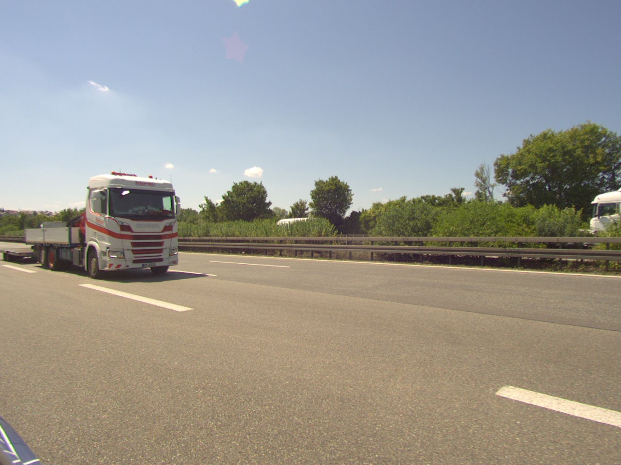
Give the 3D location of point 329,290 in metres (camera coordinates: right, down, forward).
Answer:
(0.50, 1.44, 10.20)

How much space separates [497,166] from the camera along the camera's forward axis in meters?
37.5

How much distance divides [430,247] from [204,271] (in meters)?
9.65

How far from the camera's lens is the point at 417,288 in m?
10.1

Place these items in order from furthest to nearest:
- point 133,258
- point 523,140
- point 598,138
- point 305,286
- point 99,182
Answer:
1. point 523,140
2. point 598,138
3. point 99,182
4. point 133,258
5. point 305,286

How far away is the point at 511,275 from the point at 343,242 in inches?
358

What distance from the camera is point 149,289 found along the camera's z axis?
11062 millimetres

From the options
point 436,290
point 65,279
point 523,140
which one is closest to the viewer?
point 436,290

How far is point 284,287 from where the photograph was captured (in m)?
11.0

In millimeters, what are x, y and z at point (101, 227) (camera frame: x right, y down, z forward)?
(-7534, -163, 14427)

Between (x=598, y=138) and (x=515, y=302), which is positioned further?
(x=598, y=138)

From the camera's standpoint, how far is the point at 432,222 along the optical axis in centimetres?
1793

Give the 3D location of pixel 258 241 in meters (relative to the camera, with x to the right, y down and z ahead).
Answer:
(-3.40, 0.58, 25.81)

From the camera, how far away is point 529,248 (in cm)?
1415

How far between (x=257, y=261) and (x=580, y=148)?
95.0 feet

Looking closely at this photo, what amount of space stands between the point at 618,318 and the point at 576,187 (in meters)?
32.6

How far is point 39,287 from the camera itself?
39.4 feet

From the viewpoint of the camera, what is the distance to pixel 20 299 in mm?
9655

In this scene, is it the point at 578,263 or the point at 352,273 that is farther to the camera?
the point at 578,263

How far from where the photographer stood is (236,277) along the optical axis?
13.4m

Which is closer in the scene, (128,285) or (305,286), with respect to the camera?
(305,286)

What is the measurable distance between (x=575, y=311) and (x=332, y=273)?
8.30 meters

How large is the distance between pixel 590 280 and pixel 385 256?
33.2 feet
